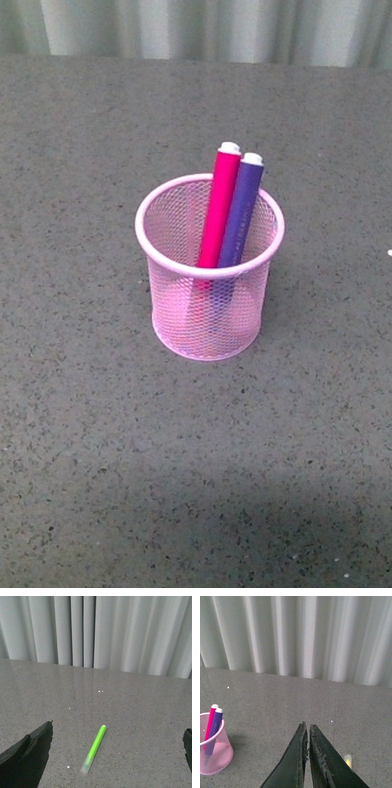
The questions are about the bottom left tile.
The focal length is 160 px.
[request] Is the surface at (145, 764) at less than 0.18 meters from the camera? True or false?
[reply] False.
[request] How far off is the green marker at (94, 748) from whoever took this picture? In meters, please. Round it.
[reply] 0.35 meters.
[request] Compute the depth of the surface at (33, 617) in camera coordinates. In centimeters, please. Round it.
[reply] 66 centimeters.
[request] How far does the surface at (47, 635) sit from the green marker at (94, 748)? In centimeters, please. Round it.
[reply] 56 centimeters.
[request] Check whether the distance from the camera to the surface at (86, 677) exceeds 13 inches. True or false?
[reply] True.
